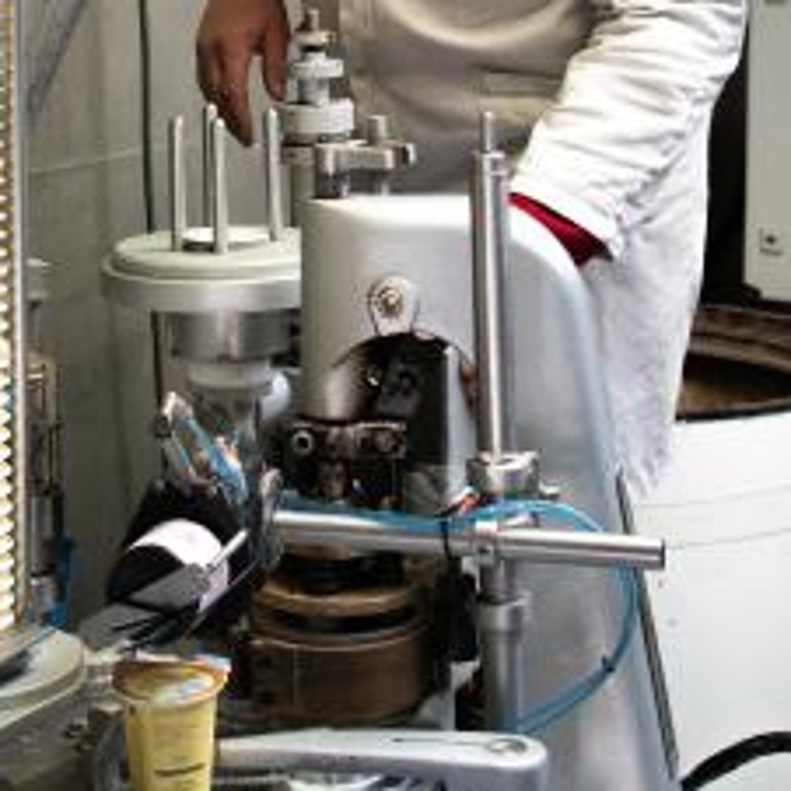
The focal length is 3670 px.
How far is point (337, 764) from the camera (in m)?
2.096
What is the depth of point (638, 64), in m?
2.685
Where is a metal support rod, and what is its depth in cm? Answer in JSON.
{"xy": [488, 484], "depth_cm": 221.3}
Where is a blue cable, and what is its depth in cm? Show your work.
Location: (537, 512)
Edges: (288, 498), (614, 670)
Span in pixels = sqrt((614 - 288)^2 + (670 - 498)^2) = 369 px
Real span ≈ 23.6 cm
Distance = focal length * real span / span in pixels = 3670 * 23.6 / 369 = 234.7 cm
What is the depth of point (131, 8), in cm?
380.5
